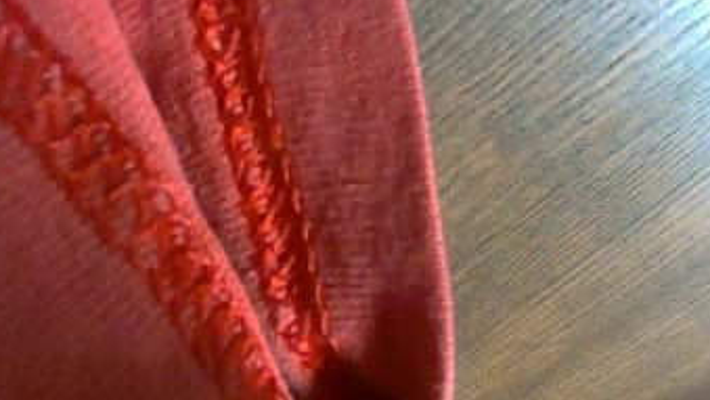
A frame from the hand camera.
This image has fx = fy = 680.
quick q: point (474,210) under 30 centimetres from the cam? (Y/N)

Y

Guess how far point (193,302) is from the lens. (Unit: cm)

9.5 centimetres

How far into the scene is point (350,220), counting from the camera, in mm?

108 millimetres

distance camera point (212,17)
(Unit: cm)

10.0 centimetres

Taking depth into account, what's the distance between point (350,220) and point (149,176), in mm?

31 millimetres

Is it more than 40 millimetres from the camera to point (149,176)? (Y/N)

Y

